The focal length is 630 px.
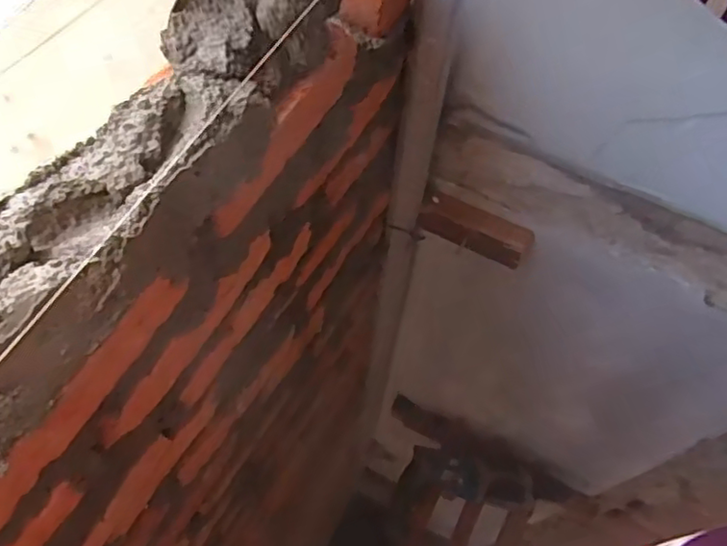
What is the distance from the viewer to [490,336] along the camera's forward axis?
110.6 centimetres

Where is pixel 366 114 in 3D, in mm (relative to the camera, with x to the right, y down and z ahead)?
(3, -141, 565)

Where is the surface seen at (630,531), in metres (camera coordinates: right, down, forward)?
(0.644, 0.624, 1.547)

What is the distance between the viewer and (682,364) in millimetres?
906

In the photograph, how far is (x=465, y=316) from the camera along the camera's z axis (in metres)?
1.103

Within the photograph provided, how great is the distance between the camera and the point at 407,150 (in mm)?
718

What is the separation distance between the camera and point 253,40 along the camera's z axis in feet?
1.313

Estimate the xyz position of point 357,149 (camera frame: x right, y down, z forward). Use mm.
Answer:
(-6, -117, 601)

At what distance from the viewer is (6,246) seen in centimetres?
33.6

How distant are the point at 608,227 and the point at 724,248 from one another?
12.2cm

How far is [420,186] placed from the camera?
77.7 centimetres

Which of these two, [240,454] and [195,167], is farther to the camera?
[240,454]

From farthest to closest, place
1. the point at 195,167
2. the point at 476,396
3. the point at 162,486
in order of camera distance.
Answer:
1. the point at 476,396
2. the point at 162,486
3. the point at 195,167

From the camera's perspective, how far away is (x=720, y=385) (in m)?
0.905

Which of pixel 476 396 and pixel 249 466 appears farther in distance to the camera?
pixel 476 396

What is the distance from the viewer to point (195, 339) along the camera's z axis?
18.24 inches

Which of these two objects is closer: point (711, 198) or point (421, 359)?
point (711, 198)

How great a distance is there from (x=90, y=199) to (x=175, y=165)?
0.166 ft

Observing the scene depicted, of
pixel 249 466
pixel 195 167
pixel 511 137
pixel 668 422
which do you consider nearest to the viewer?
pixel 195 167

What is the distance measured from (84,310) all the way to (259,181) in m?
0.152

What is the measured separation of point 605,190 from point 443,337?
573mm

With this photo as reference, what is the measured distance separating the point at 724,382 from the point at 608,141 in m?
0.457

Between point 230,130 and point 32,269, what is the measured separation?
0.137m
